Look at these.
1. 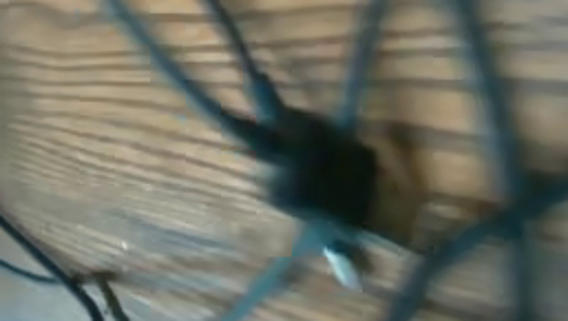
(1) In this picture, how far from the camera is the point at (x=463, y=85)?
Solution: 11.1 cm.
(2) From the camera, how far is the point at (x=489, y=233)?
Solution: 11.8 cm.
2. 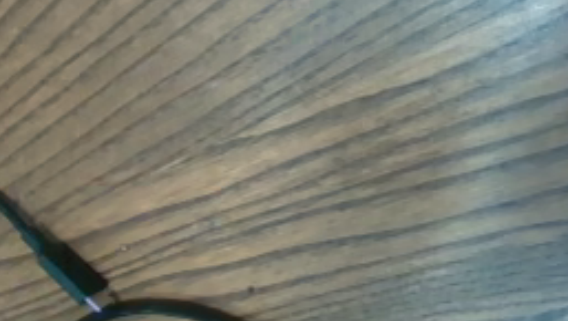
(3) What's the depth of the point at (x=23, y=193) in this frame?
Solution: 25.2 cm.
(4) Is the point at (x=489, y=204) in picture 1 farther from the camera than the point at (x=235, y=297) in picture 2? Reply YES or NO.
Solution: NO.
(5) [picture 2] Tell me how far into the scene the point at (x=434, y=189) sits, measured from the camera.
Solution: 19.0 cm.
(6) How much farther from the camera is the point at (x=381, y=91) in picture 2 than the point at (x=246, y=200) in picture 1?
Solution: 2.6 cm.
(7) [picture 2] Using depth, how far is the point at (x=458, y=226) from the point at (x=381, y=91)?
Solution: 4.0 cm.
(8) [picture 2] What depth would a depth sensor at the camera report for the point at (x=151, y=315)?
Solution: 24.0 cm.
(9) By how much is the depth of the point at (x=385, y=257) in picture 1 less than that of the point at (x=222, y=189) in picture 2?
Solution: 7.9 cm.
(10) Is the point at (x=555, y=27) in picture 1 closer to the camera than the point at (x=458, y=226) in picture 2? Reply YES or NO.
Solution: YES.
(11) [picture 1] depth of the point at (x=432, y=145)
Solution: 12.0 cm.
